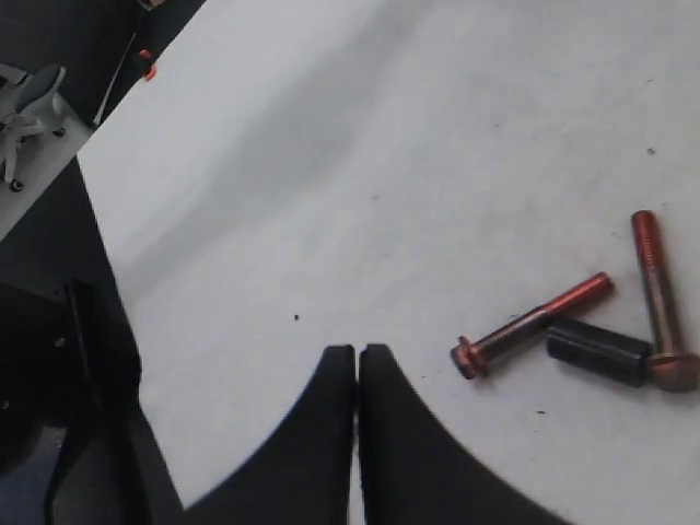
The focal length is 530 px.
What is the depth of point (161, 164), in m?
0.476
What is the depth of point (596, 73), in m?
0.266
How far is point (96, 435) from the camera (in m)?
0.357
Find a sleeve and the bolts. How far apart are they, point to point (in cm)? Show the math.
Sleeve: pixel (598, 353), depth ~ 19.8 cm
Bolts: pixel (533, 323), depth ~ 22.2 cm
Gap across the image ~ 1.8 cm
Depth gap = 22.2 - 19.8 = 2.4 cm
Distance = sqrt(gap across the image**2 + depth gap**2) = sqrt(1.8**2 + 2.4**2) = 3.0 cm
